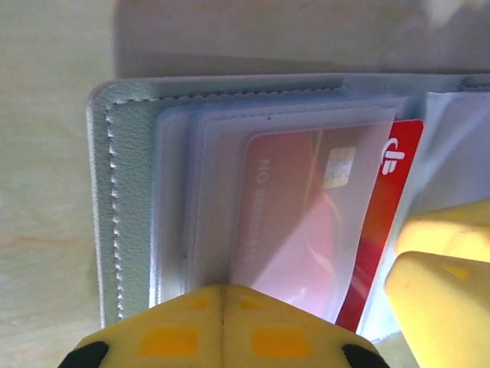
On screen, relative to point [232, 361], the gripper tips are higher.
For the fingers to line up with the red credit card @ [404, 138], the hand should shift 5 cm right.
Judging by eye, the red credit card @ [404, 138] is 10 cm from the camera.
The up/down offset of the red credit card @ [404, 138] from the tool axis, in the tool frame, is 3 cm up.
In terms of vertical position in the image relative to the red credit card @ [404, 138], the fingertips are further down.
